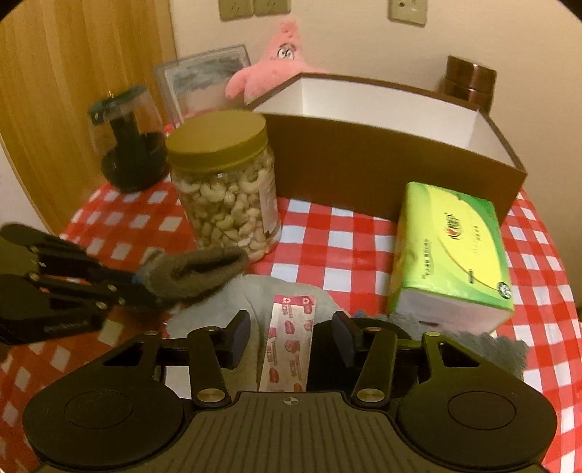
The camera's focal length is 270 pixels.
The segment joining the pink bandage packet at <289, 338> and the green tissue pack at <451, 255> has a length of 0.133 metres.
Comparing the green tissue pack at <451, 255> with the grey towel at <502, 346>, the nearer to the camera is the grey towel.
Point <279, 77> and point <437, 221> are 0.414 metres apart.
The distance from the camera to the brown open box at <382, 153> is 0.261 metres.
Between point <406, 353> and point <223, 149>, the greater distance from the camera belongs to point <223, 149>.
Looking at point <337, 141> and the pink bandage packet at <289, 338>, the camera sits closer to the pink bandage packet at <289, 338>.
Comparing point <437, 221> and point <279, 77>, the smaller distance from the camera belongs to point <437, 221>.
